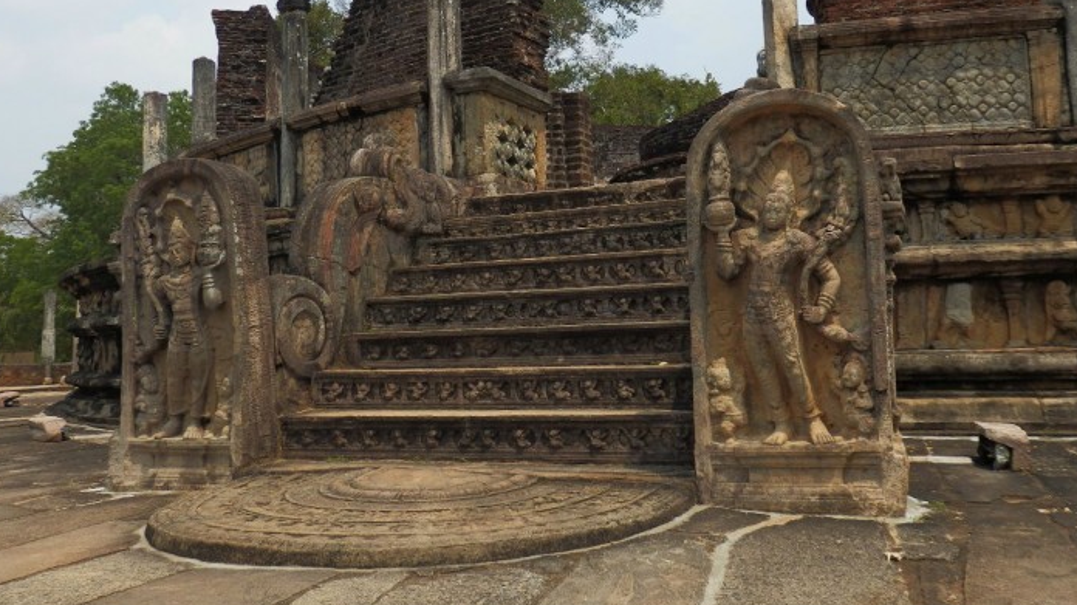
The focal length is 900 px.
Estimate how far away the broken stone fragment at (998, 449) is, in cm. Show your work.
Edge pixels: (977, 444), (1030, 444)
Real span ≈ 23.3 cm
Span in pixels = 1030 - 977 = 53 px
Depth = focal length · real span / span in pixels = 900 · 23.3 / 53 = 395.7 cm
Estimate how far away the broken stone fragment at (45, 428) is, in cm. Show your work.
Edge pixels: (29, 425), (66, 425)
Real span ≈ 27.3 cm
Span in pixels = 66 - 29 = 37 px
Depth = focal length · real span / span in pixels = 900 · 27.3 / 37 = 664.1 cm
